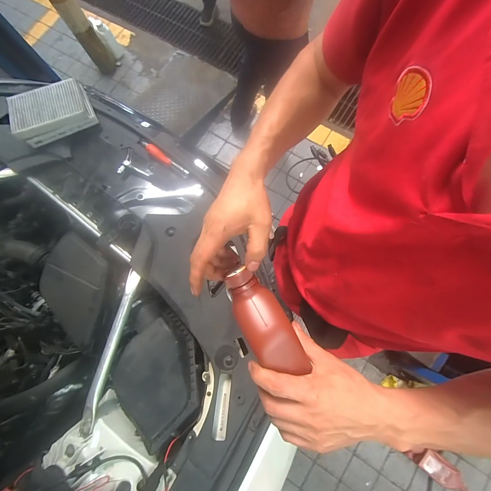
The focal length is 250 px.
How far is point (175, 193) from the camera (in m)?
0.774
